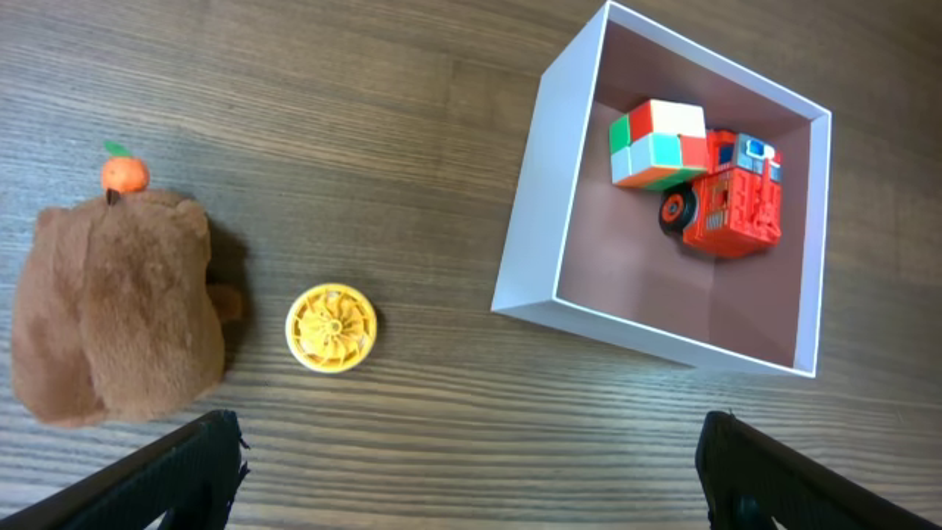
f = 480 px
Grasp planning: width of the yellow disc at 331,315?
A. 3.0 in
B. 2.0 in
B.
